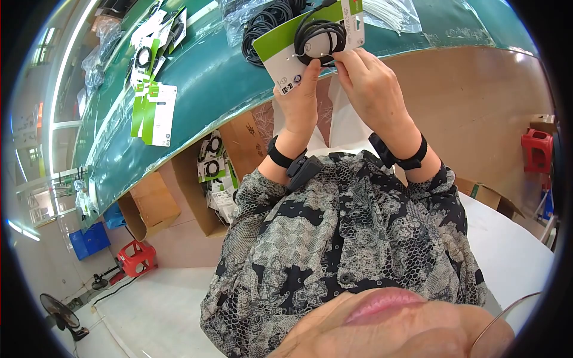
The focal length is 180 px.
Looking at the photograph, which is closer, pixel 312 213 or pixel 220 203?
pixel 312 213

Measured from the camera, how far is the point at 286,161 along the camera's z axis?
313 millimetres

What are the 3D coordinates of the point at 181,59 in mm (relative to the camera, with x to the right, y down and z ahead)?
(-323, -361, 419)

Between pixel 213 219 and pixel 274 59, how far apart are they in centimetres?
87.5

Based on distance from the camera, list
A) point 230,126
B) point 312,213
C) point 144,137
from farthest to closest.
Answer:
point 230,126 > point 144,137 > point 312,213

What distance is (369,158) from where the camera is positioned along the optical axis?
16.17 inches

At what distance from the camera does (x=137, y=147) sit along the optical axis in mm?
525

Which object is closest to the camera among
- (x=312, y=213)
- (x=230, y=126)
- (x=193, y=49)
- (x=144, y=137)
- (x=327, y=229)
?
(x=327, y=229)

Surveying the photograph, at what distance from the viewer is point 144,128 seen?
44.9cm

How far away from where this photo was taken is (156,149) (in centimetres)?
49.0

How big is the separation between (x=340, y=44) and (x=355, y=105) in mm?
97

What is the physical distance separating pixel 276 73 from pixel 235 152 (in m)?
0.58

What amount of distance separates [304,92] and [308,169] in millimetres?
125

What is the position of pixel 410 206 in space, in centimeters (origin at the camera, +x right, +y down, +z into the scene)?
(18.6, 4.7, 22.4)

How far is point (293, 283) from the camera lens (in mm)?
176

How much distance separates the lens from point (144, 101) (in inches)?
16.65

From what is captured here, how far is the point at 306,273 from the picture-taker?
0.597ft

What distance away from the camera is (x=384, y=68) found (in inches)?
6.43

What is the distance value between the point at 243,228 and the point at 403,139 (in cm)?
27.6

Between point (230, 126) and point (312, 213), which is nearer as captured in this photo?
point (312, 213)

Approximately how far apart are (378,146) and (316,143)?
29.1 centimetres

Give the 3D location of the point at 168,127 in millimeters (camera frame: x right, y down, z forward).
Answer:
(-355, -146, 461)
